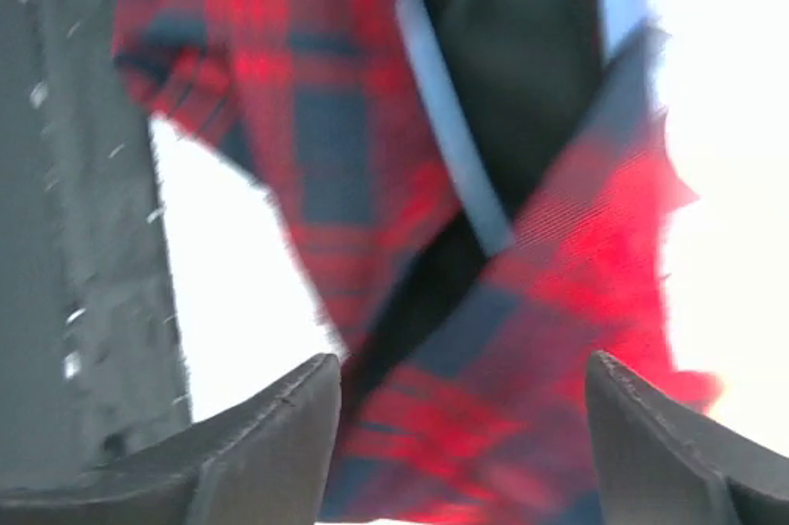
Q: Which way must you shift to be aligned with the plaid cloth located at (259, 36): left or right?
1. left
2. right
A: 1
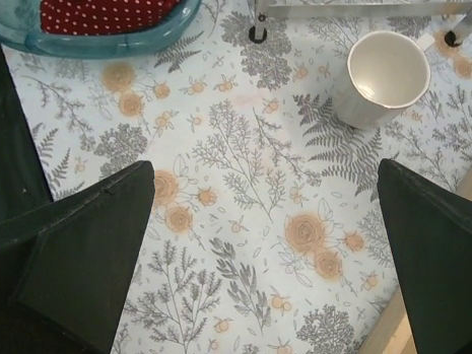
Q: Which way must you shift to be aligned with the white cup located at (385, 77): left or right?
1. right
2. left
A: 1
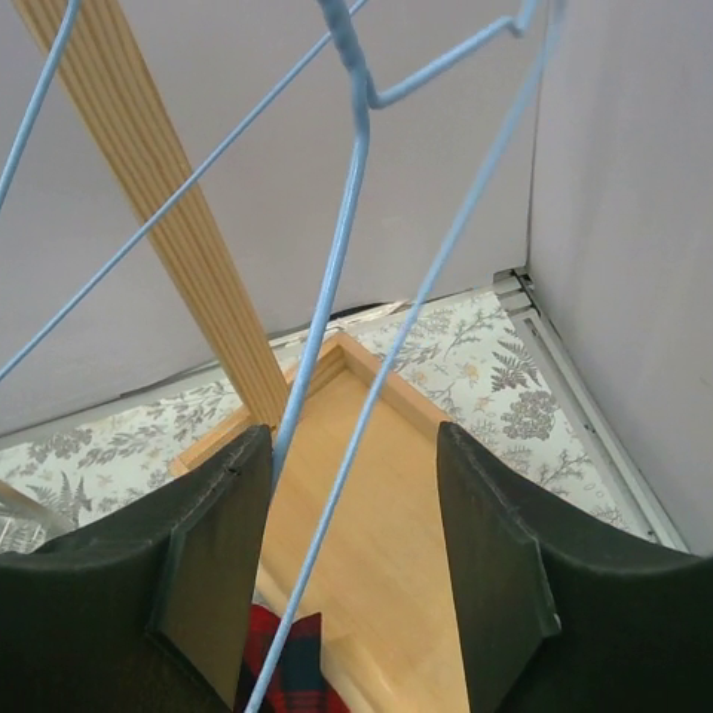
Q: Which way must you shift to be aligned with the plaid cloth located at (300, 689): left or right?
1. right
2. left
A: 2
